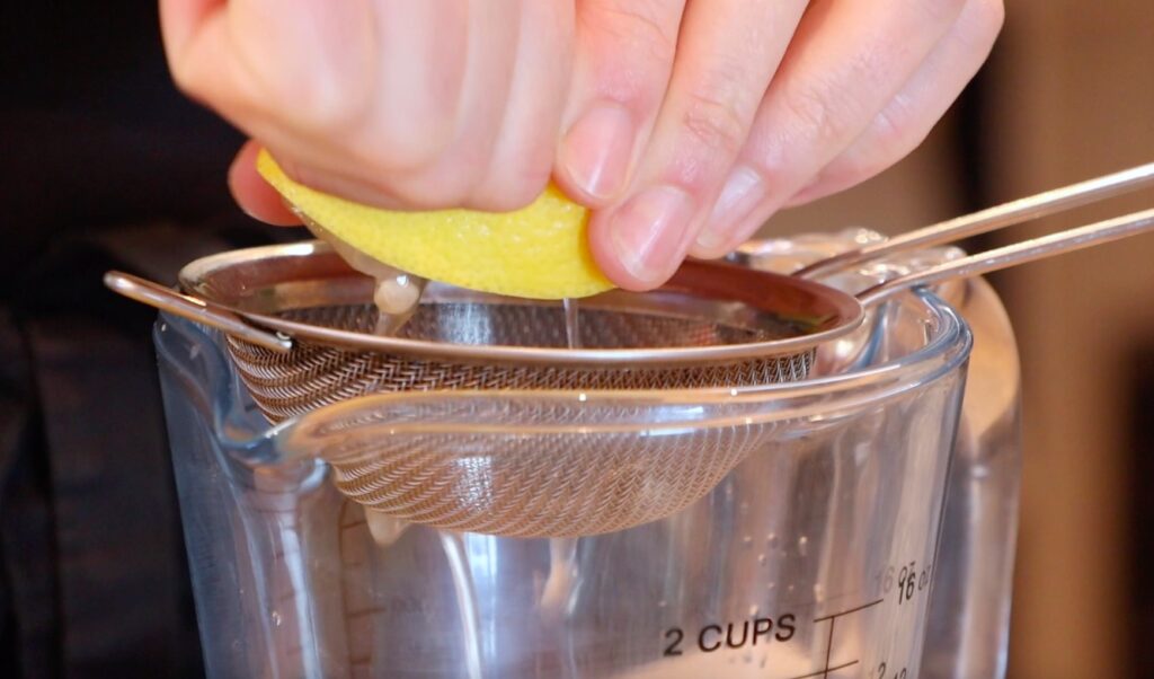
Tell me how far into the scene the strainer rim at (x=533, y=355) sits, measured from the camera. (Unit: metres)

I'd estimate 0.284m.

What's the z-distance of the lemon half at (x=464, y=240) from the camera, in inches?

Its depth is about 11.6in.

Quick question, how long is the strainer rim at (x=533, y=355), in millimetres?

Maybe 109mm.

